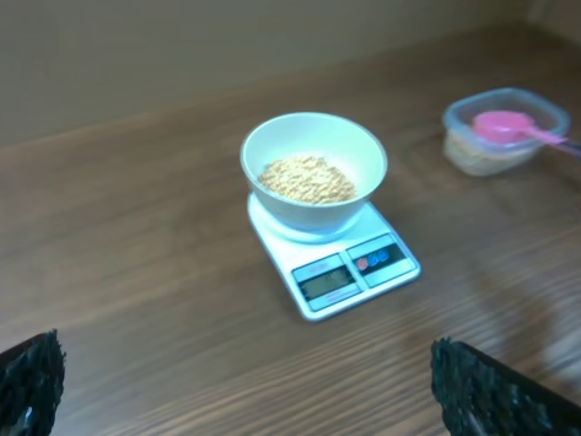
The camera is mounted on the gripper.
**Operator question: is the display seen at (318, 286) on the right of the gripper?**
Yes.

**how far do the fingers have to go forward to get to the white scale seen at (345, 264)**
320 millimetres.

**How far is the display seen at (318, 286) beyond where the jaws currently end, along the gripper axis?**
296 millimetres.

**Is the gripper to the left of the white scale in the image?**
Yes.

